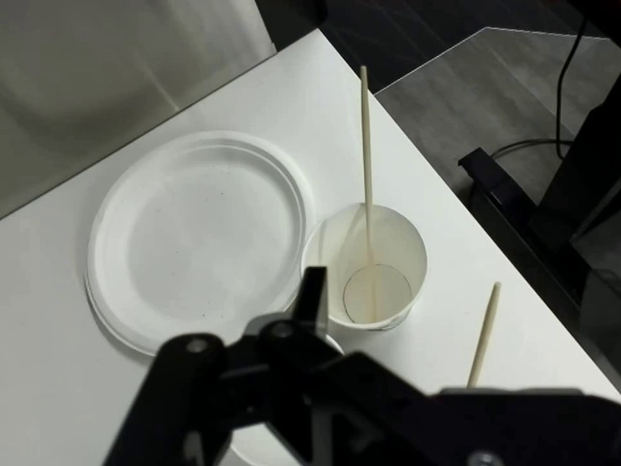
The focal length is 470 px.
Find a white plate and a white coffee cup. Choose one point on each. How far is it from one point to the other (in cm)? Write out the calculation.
White plate: at (204, 221), depth: about 46.9 cm
White coffee cup: at (336, 243), depth: about 36.3 cm
Offset in the image plane: about 13.9 cm
Depth offset = 46.9 - 36.3 = 10.6 cm
Total distance = sqrt(offset in the image plane^2 + depth offset^2) = sqrt(13.9^2 + 10.6^2) = 17.5 cm
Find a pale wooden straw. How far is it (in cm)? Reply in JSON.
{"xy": [497, 285], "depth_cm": 39.7}
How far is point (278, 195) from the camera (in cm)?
46.7
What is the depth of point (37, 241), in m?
0.487
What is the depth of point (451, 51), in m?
1.572
